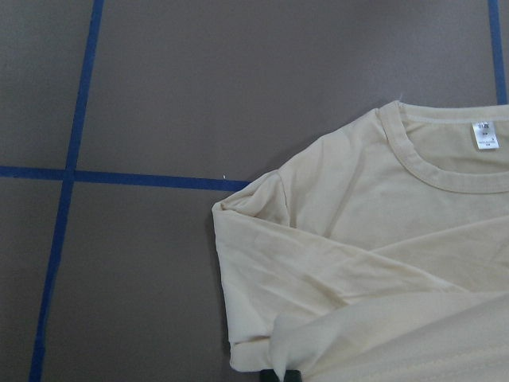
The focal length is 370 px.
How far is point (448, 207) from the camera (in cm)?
32.8
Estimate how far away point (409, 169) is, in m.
0.34
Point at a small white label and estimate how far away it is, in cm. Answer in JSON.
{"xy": [483, 129], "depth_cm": 34.3}
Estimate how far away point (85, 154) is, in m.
0.34
